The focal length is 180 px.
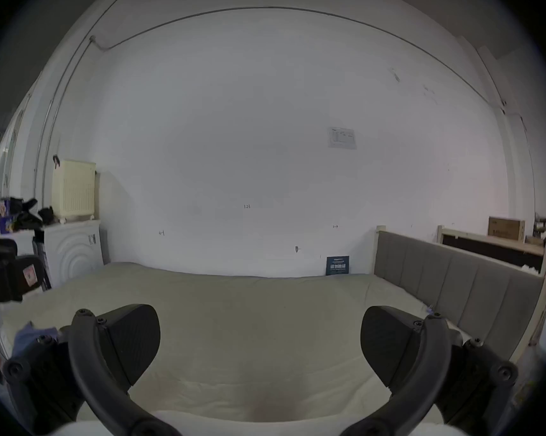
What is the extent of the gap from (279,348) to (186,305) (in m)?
0.474

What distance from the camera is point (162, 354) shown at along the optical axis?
382mm

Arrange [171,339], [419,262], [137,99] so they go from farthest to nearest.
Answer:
[137,99] > [419,262] > [171,339]

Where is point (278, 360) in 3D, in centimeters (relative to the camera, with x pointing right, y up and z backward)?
(2.2, -43.7, -44.5)

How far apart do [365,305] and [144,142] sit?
1.833 m

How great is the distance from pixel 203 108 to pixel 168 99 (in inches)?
14.42

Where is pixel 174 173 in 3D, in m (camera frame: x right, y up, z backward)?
(-0.706, 0.324, -1.150)

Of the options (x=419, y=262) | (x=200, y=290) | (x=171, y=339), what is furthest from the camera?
(x=200, y=290)

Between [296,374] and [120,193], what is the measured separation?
1659 millimetres

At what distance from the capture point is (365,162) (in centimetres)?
119.7

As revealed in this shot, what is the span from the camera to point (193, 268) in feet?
3.895

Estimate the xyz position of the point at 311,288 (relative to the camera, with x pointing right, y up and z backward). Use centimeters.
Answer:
(22.4, -40.9, -98.6)

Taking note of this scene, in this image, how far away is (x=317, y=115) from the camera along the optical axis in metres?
1.160

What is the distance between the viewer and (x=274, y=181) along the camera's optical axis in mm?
1184

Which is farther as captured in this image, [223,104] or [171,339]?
[223,104]

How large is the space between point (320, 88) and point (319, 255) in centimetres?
126.4

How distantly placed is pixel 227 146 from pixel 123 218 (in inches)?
40.74

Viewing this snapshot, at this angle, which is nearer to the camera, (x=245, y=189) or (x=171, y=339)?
(x=171, y=339)

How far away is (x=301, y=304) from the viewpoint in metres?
0.806

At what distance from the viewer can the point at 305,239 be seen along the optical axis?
1.213m

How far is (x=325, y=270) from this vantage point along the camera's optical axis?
1.230 metres

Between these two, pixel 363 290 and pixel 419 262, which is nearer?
pixel 419 262

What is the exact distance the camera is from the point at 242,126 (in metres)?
1.154
